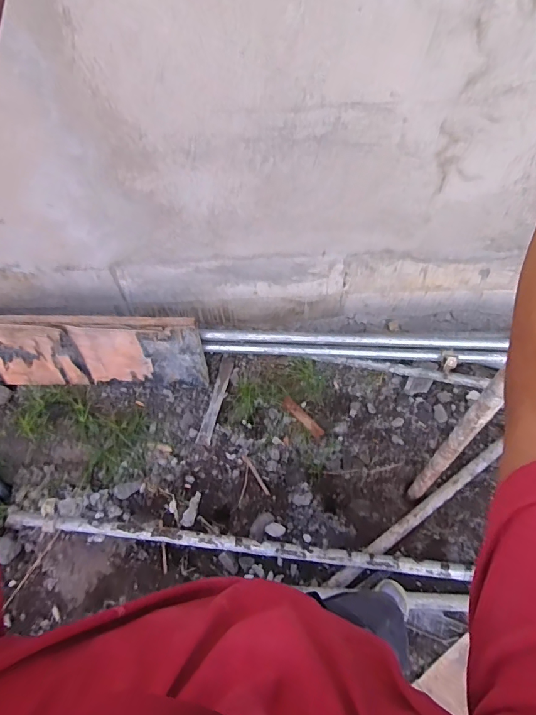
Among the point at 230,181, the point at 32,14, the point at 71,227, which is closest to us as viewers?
the point at 32,14

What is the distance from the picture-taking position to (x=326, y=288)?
6.059 ft

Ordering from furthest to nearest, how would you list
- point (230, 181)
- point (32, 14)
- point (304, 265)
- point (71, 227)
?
point (304, 265) → point (71, 227) → point (230, 181) → point (32, 14)

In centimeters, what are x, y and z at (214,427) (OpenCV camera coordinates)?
(-23.7, 30.9, 187.0)

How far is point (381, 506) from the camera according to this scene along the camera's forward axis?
1.607 metres

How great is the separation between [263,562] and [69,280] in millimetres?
1354

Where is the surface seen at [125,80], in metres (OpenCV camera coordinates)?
(-0.395, -0.766, 1.170)

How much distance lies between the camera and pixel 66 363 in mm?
1864

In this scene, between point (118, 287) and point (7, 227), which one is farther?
point (118, 287)

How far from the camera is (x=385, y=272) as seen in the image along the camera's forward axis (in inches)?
70.71

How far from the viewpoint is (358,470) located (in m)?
1.740

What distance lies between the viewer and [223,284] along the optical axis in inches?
71.91

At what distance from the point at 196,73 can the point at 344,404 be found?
1.342m

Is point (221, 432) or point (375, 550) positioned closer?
point (375, 550)

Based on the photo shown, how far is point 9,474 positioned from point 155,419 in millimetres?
632

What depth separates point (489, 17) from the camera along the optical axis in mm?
1052

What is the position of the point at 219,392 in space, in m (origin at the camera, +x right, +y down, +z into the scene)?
(-0.225, 0.161, 1.956)

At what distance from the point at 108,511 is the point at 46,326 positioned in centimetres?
78.2

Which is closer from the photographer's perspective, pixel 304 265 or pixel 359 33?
pixel 359 33

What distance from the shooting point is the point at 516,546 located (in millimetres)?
226

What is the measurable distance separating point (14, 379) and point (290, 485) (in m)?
1.319

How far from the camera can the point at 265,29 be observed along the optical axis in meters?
1.068

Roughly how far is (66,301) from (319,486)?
1.340 m
